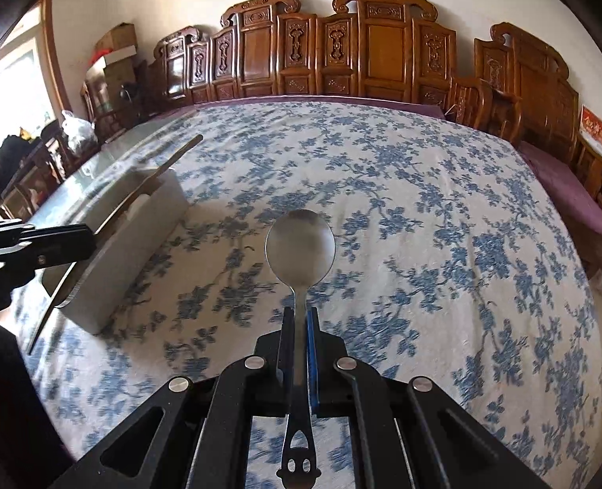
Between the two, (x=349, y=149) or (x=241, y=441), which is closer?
(x=241, y=441)

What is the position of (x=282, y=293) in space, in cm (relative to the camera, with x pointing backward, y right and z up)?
(-19.1, -1.5, -3.9)

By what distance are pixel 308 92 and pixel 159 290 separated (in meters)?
1.262

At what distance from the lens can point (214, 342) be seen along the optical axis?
0.164m

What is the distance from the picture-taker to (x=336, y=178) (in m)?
0.298

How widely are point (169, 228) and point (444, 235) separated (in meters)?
0.301

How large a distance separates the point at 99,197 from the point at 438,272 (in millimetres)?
408

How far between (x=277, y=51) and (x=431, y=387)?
1.484m

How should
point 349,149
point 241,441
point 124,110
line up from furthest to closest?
point 124,110 → point 349,149 → point 241,441

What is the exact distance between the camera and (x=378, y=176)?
0.297 m

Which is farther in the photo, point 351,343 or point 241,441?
point 351,343

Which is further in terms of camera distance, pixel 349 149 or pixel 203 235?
pixel 349 149

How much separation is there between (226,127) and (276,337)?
0.532 meters

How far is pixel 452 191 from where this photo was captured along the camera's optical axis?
10.60 inches

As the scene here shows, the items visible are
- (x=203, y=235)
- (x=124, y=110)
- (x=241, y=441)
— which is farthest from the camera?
(x=124, y=110)

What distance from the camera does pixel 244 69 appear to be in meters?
1.145

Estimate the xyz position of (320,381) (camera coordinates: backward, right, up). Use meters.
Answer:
(-0.071, 0.007, -0.045)

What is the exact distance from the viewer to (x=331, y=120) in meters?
0.457

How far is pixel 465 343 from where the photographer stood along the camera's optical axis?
142 millimetres

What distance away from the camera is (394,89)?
94.6cm

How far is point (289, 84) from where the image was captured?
1120mm

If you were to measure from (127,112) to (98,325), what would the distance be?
6.263 ft

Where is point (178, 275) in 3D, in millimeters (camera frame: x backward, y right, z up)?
(-213, -119, -29)
